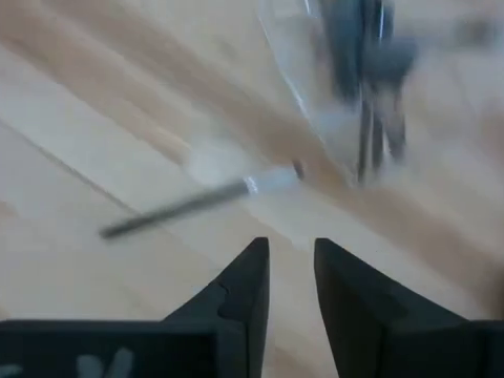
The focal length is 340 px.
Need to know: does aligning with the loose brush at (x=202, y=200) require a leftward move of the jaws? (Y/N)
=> Y
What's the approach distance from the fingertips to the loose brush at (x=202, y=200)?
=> 0.126 metres
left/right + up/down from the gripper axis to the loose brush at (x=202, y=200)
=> left by 0.051 metres and down by 0.035 metres
